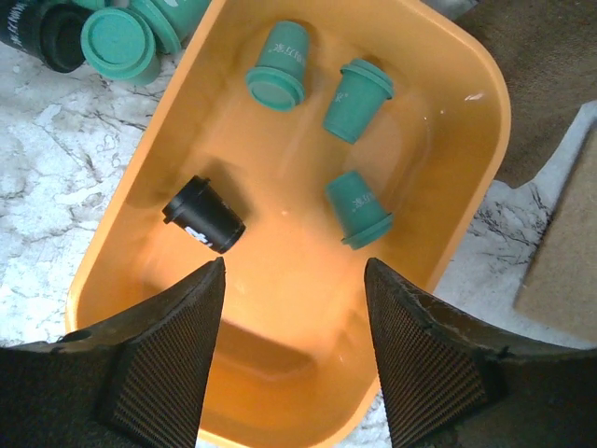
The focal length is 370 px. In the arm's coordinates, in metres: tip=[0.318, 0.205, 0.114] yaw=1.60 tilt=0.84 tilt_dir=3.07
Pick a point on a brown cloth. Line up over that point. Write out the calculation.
Brown cloth: at (542, 41)
Going straight down, the gripper lands at: (277, 247)
Gap right in the picture ≈ 0.133 m
Gap up in the picture ≈ 0.110 m
Picture right, in the arm's axes = (cos(yaw), sin(yaw)) = (cos(1.60), sin(1.60)) = (-0.029, 1.000)
Picture up, in the arm's axes = (-sin(yaw), cos(yaw)) = (-1.000, -0.029)
Move = gap right × picture right + gap up × picture up = 0.133 × (-0.029, 1.000) + 0.110 × (-1.000, -0.029) = (-0.114, 0.130) m
Target = tip + move = (0.318, 0.205) + (-0.114, 0.130) = (0.204, 0.335) m
Length of the move = √((-0.114)² + 0.130²) = 0.173 m
Lined up before moving (within 0.02 m)? 0.173 ≥ 0.02, so no
